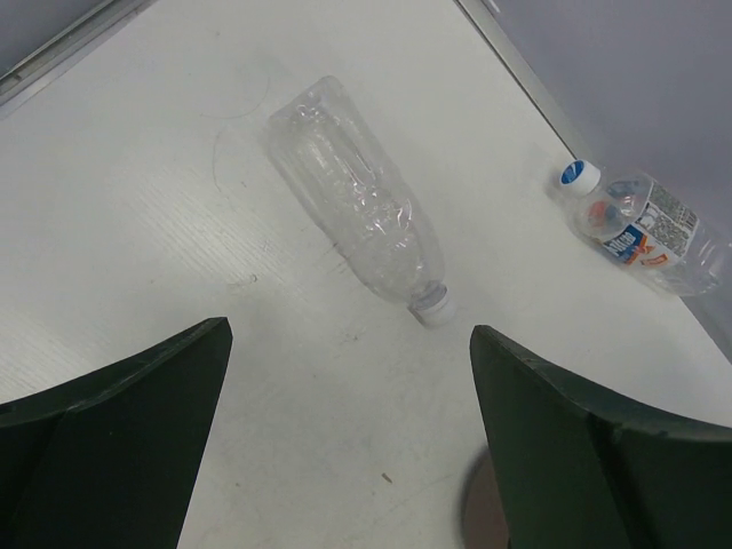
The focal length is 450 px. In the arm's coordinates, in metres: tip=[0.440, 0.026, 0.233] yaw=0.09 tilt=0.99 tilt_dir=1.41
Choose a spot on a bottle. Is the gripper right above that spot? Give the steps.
Bottle: pixel (336, 168)
Spot straight below the gripper: (263, 315)
Error right in the image ≈ 0.055 m
Error up in the image ≈ 0.121 m
Image right, in the arm's axes = (cos(yaw), sin(yaw)) = (cos(0.09), sin(0.09)) = (0.996, 0.090)
Image up, in the arm's axes = (-sin(yaw), cos(yaw)) = (-0.090, 0.996)
Move = error right × image right + error up × image up = 0.055 × (0.996, 0.090) + 0.121 × (-0.090, 0.996) = (0.044, 0.125) m
Goal = tip + move = (0.440, 0.026) + (0.044, 0.125) = (0.484, 0.151) m
Length of the move = √(0.044² + 0.125²) = 0.133 m
Lined up (within 0.02 m)? 0.133 ≥ 0.02, so no
